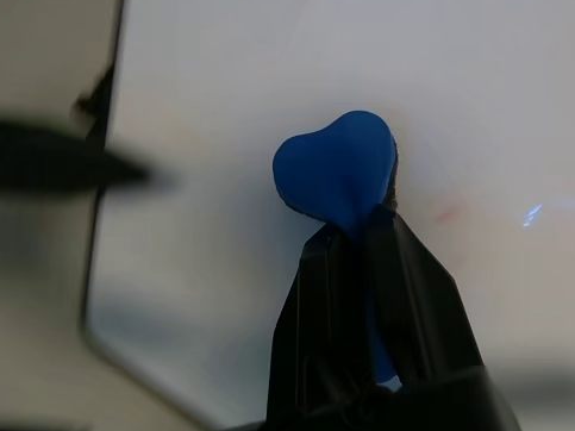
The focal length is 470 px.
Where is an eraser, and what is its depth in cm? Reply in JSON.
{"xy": [335, 163], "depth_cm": 12.6}
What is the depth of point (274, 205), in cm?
19.3
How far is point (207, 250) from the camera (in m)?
0.207
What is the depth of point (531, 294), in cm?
15.3
